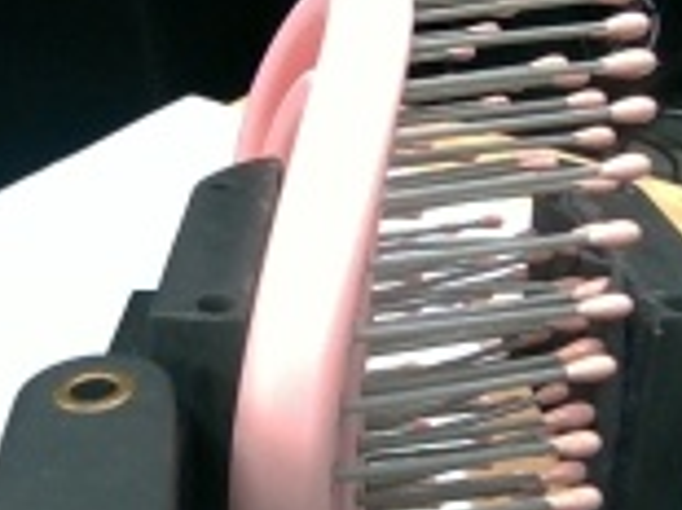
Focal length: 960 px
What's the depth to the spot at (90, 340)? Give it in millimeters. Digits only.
452
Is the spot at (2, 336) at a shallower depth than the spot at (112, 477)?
no
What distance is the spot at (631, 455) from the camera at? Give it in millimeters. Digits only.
85
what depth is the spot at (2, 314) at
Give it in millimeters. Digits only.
475
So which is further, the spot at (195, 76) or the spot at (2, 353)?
spot at (195, 76)
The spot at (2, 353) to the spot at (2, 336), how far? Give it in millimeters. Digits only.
13
